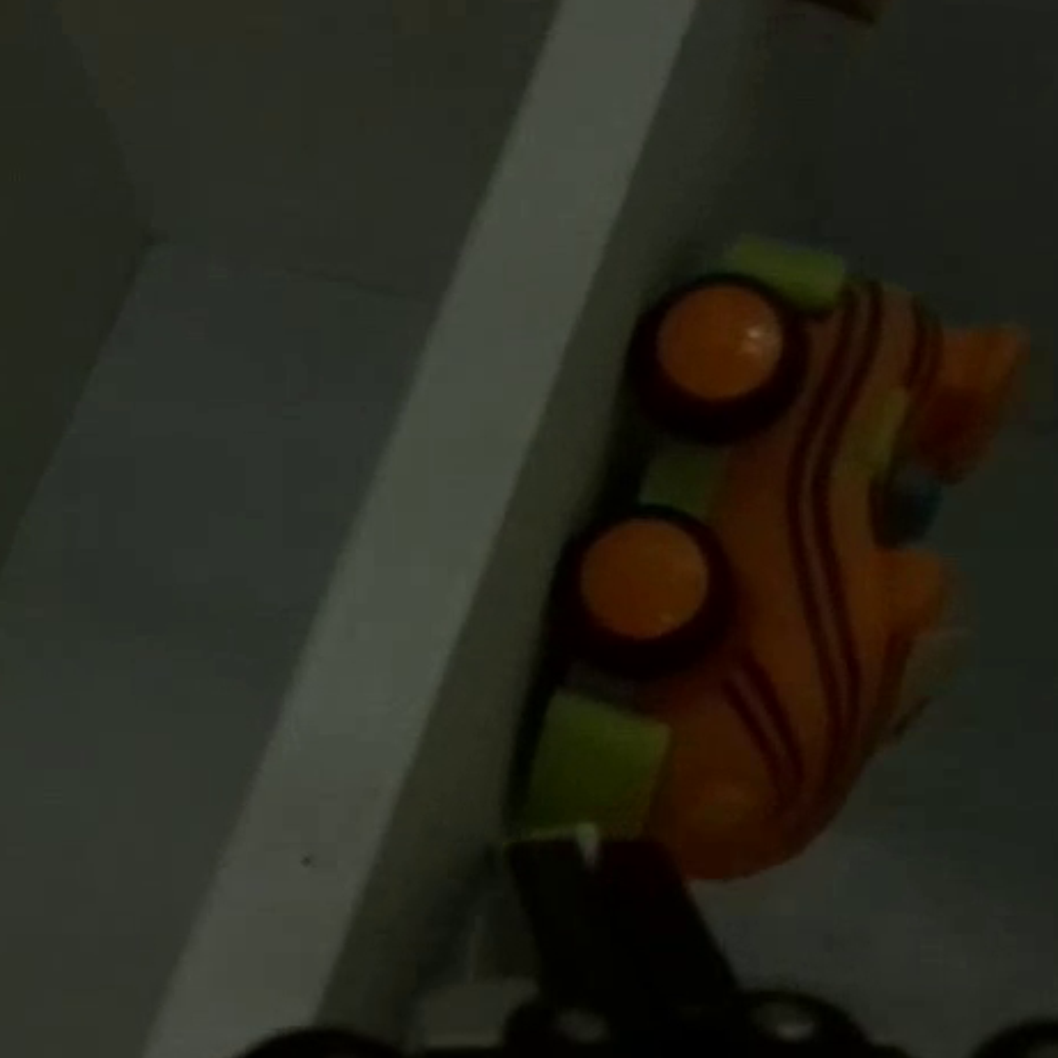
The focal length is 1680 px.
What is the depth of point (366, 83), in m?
0.59
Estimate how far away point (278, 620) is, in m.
0.66
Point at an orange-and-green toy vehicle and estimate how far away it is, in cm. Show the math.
Position in the image: (756, 641)
Edges: (599, 523), (945, 615)
Size in pixels = sqrt((945 - 599)**2 + (615 - 523)**2) = 358 px
True size ~ 6.2 cm
Distance from the camera = focal length * true size / size in pixels = 1680 * 6.2 / 358 = 29.1 cm
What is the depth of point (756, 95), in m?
0.33
